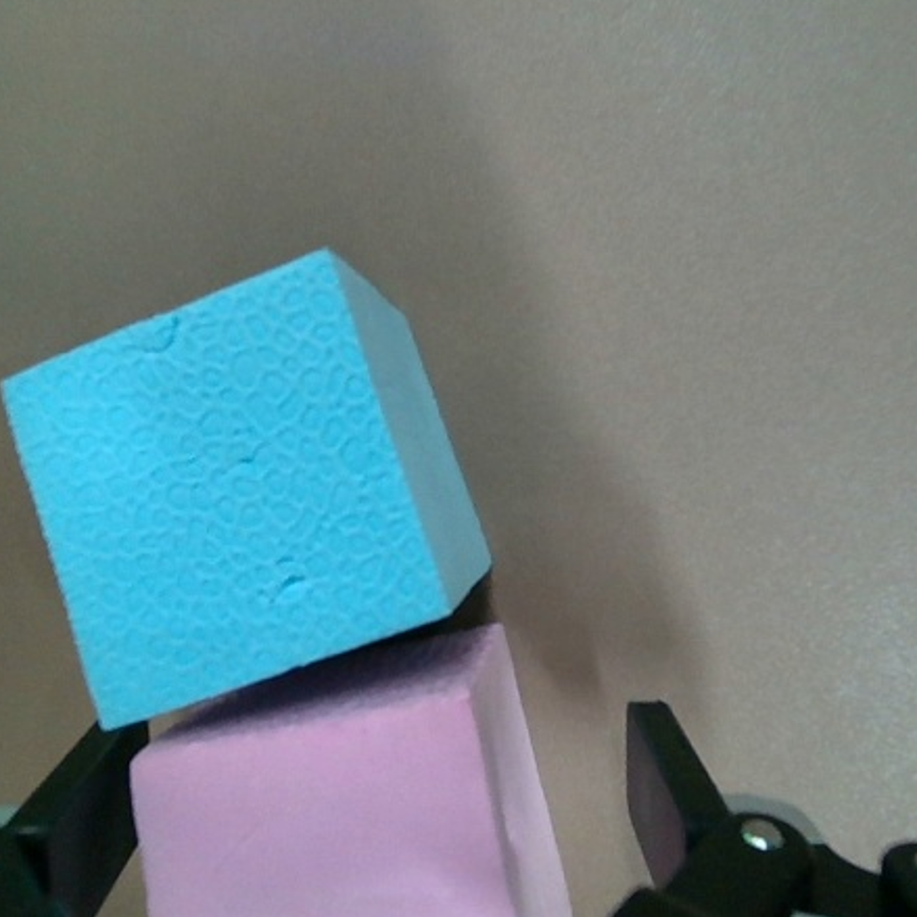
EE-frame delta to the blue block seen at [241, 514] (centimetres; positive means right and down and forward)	[-2, -5, -3]
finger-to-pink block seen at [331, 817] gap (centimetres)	4
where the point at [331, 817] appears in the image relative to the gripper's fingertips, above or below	below
